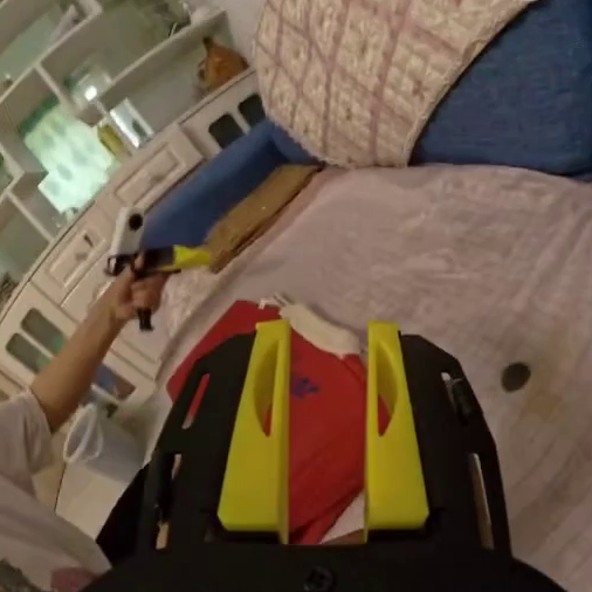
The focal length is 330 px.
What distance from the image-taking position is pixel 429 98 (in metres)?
0.81

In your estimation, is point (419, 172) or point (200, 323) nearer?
point (419, 172)

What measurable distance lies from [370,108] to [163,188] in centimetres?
219.5

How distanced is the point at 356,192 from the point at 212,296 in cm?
78.7

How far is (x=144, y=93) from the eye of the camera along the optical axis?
3101mm

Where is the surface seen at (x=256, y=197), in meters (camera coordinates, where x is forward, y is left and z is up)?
(2.134, 0.265, 0.643)

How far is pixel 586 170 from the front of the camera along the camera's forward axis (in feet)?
1.93

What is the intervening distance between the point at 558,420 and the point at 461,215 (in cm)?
59.0

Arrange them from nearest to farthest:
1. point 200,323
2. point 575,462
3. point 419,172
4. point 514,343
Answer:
1. point 575,462
2. point 514,343
3. point 419,172
4. point 200,323

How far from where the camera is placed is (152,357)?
3321 mm

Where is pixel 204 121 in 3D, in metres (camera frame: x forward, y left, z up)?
(2.672, 0.829, 1.517)

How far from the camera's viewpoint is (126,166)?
257.5 cm

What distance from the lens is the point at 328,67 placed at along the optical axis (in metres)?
1.17

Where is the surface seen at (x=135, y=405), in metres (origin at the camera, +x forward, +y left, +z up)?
(3.477, 1.880, -1.192)

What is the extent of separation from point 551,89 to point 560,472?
0.79 metres

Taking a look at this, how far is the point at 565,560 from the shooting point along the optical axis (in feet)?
0.76

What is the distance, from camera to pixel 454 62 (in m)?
0.67

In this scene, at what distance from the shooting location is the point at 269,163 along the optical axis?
2.27m

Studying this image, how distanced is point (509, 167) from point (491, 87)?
23.4cm

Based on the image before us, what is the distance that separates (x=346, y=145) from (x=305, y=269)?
63.9cm

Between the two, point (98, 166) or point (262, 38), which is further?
point (98, 166)

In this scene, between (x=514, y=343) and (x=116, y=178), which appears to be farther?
(x=116, y=178)

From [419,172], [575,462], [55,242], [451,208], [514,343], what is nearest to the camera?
[575,462]
